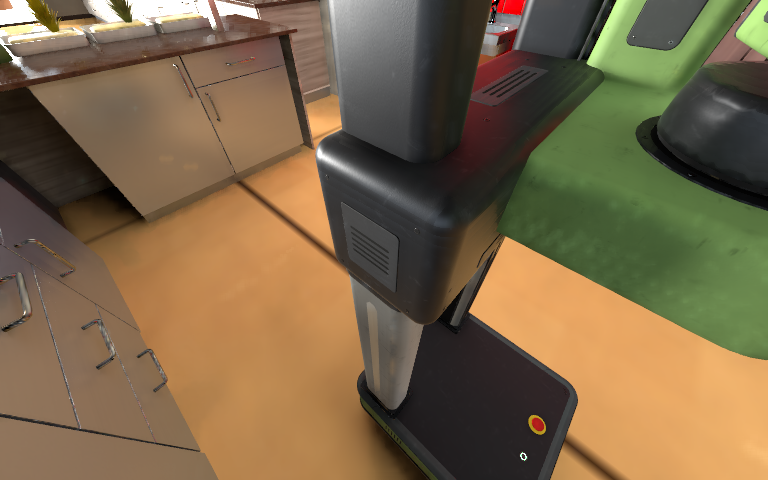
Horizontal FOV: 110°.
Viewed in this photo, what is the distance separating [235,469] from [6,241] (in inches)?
38.38

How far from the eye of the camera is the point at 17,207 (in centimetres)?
97.4

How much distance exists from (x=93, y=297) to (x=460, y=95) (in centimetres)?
140.9

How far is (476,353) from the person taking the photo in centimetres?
92.9

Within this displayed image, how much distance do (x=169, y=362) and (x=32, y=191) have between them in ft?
5.082

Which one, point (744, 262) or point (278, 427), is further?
point (278, 427)

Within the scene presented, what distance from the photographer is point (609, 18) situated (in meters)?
0.322

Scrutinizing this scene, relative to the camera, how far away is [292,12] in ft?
8.091

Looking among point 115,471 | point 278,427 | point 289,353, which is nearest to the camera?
point 115,471

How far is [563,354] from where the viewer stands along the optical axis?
46.87 inches

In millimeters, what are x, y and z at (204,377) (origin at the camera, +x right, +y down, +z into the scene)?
(-749, 574, 1127)

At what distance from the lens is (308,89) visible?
2.956 metres

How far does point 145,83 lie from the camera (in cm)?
135.9

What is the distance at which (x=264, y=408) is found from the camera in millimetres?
1052

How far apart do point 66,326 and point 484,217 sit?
3.552 feet

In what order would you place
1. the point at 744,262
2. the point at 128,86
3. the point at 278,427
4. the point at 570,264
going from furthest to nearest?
the point at 128,86 → the point at 278,427 → the point at 570,264 → the point at 744,262

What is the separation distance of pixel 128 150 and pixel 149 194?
26.9cm

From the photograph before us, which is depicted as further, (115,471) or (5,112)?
(5,112)

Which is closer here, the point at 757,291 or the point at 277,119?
the point at 757,291

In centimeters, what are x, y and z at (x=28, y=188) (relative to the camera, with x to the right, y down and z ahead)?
(-214.1, -31.0, 162.5)

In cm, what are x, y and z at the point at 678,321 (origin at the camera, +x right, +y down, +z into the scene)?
(22.5, 6.2, 20.6)

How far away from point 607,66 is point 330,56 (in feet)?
10.647

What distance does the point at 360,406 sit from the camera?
1057 mm
